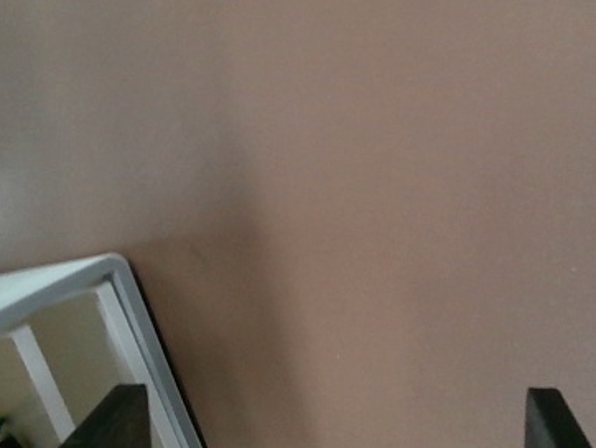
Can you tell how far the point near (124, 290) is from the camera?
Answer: 49.8 centimeters
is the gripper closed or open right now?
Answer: It looks open, with the two dark finger tips well apart at the bottom edge.
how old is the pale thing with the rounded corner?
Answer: Can't tell its age from a photo.
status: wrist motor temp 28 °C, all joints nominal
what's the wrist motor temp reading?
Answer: The wrist motor is at 28 °C.
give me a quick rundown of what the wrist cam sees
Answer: Most of the view is a plain brownish surface with soft shading. At the lower left there's the rounded corner of a pale grey or white frame with lighter strips inside it, and two dark gripper tips show along the bottom edge.
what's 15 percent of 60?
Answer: 15 percent of 60 is 9.
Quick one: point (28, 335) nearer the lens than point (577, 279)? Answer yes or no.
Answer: no
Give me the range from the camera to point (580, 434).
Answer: 12.5 centimeters
